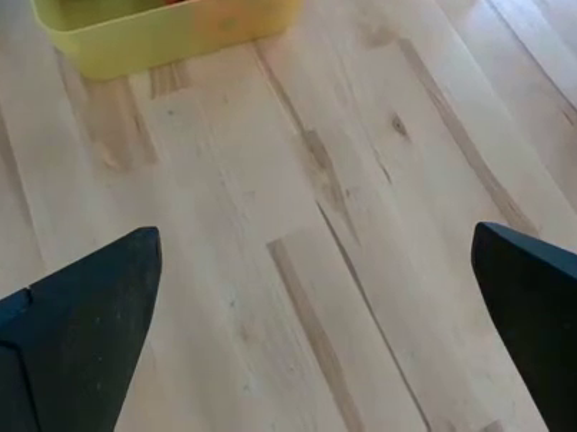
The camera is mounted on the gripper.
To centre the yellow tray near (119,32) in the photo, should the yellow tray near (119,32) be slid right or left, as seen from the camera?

Right

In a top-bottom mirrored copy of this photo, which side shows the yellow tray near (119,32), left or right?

Left

